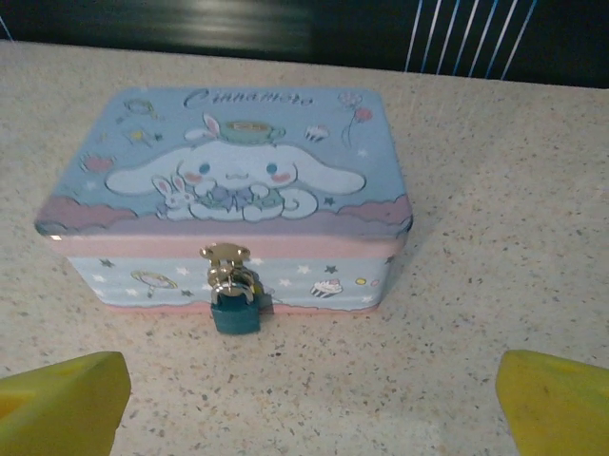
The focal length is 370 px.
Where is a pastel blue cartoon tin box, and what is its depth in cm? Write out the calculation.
Pixel: (259, 190)
Endpoints: (48, 199), (408, 199)
Size in pixels = 408 − 48 = 360 px
Actual size ≈ 17.2 cm
Distance from the camera = focal length × actual size ÷ size in pixels = 370 × 17.2 ÷ 360 = 17.7 cm
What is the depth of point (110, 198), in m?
0.176
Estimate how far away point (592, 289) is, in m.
0.237
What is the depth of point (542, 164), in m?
0.319
